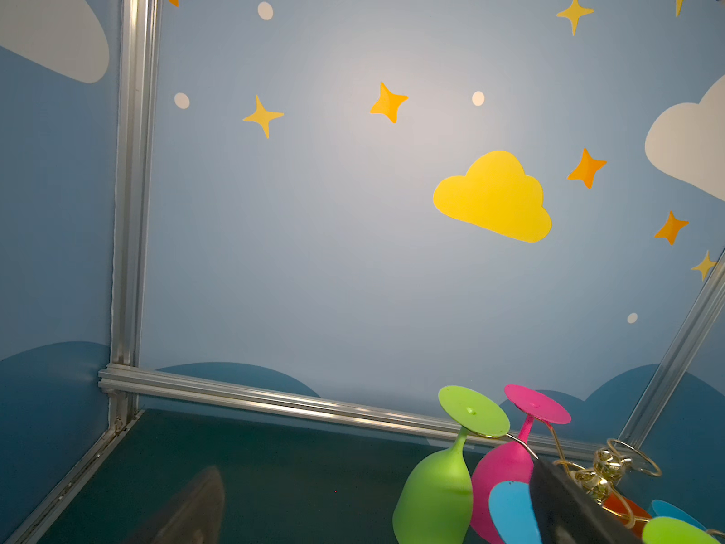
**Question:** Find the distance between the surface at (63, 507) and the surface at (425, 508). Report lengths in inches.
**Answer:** Best guess: 18.6 inches.

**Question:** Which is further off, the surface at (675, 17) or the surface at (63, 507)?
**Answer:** The surface at (675, 17) is farther.

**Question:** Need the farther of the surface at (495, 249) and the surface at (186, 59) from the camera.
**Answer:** The surface at (495, 249) is further.

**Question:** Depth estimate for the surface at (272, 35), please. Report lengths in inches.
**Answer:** 18.9 inches from the camera.

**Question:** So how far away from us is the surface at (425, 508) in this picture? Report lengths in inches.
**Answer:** The surface at (425, 508) sits about 11.8 inches away.

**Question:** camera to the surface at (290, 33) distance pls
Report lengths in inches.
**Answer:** Looks like 18.9 inches.

